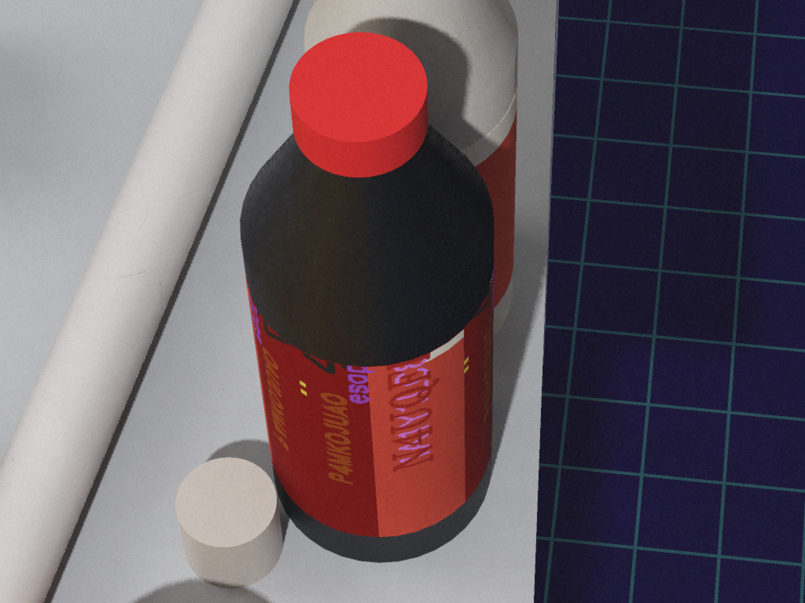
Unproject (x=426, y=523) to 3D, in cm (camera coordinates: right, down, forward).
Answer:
(0.6, 5.8, 66.1)

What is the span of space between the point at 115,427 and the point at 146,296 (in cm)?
3.7

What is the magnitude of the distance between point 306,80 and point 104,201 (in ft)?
0.666

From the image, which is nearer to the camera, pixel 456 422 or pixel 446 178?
pixel 446 178

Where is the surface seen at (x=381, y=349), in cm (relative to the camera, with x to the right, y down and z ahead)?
(-0.5, 1.1, 58.4)

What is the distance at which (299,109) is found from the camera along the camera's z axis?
1.788 feet

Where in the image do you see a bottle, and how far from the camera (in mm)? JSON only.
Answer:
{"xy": [372, 308], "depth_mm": 573}

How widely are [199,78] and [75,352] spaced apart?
0.097 meters

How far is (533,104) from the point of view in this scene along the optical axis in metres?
0.756

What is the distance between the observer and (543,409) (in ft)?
5.834

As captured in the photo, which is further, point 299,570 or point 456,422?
point 299,570

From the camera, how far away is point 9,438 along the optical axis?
698 millimetres

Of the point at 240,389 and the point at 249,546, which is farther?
the point at 240,389

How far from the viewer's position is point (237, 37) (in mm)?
741

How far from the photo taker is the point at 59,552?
66.2cm

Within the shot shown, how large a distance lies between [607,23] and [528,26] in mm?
1205

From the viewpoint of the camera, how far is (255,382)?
27.78 inches

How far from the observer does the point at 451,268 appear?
0.576m
